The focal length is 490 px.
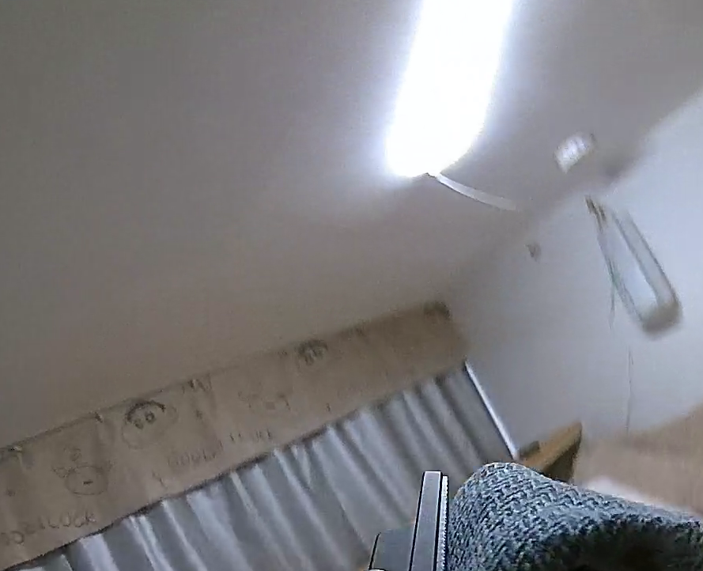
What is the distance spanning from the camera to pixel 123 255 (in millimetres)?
713

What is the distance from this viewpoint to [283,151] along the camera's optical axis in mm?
705

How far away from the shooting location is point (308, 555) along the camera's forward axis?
1.131 metres

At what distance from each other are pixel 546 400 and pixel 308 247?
104.4 cm

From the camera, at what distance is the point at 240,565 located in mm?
1039

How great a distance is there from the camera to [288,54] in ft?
1.802

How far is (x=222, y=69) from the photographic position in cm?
52.5

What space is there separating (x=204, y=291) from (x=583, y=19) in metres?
0.843

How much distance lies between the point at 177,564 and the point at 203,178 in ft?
2.804

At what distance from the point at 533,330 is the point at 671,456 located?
25.45 inches

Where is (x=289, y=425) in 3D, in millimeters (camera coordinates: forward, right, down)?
(1302, -179, 375)

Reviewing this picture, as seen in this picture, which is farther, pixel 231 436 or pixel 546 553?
pixel 231 436

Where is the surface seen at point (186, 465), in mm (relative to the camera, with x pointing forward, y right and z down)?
(1103, -428, 419)

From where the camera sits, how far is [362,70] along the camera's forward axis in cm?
62.2

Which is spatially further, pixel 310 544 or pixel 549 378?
pixel 549 378

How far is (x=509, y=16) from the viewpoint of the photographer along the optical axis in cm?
61.5

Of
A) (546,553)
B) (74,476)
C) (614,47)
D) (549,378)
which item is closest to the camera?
(546,553)

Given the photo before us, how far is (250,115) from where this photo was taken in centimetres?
61.4

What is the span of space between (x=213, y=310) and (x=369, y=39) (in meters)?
0.653

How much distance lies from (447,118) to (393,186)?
19.1 cm

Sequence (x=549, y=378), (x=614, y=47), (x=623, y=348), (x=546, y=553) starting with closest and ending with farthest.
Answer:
(x=546, y=553) < (x=614, y=47) < (x=623, y=348) < (x=549, y=378)

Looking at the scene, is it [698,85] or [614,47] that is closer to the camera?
[614,47]

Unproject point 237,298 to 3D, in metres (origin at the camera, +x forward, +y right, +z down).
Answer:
(1.030, -0.246, 0.022)
